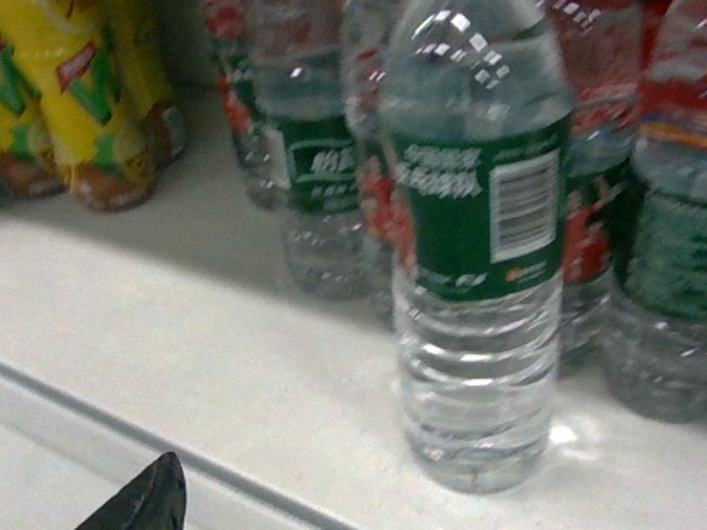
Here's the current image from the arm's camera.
I'd like to know which is nearer the camera: point (369,452) or point (301,341).
Answer: point (369,452)
I'd like to know which is nearer the camera: point (421,198) or point (278,527).
Answer: point (421,198)
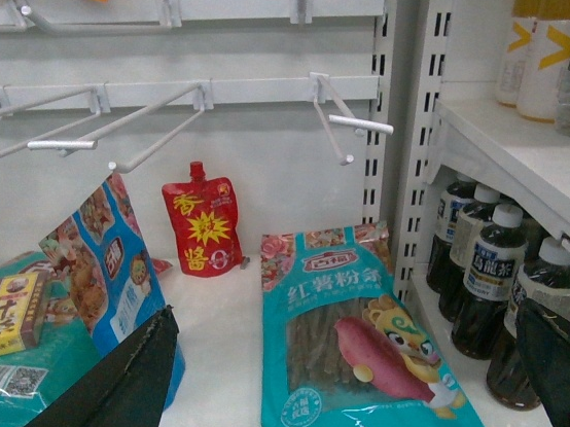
I'd like to know which is nearer the camera: point (122,311) or point (505,420).
Answer: point (122,311)
I'd like to know which is nearer the camera: point (169,279) or point (554,390).
Answer: point (554,390)
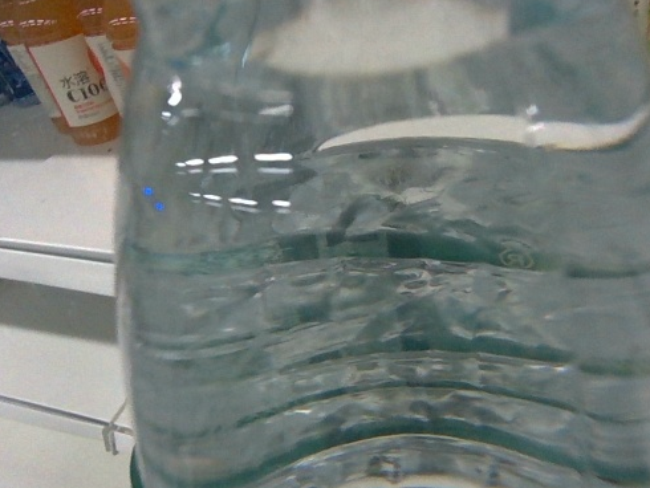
I'd like to know which is nearer the camera: point (85,366) or point (85,228).
Answer: point (85,228)
I'd like to know which is nearer the camera: point (39,341) or point (36,230).
Answer: point (36,230)
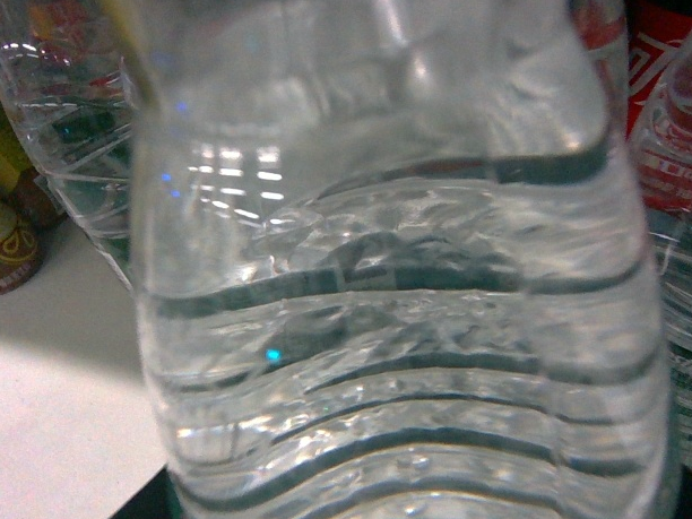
I'd like to know which is nearer the camera: point (24,342) or point (32,482).
Answer: point (32,482)
I'd like to know which is nearer the camera: point (0,287) or point (17,477).
Answer: point (17,477)
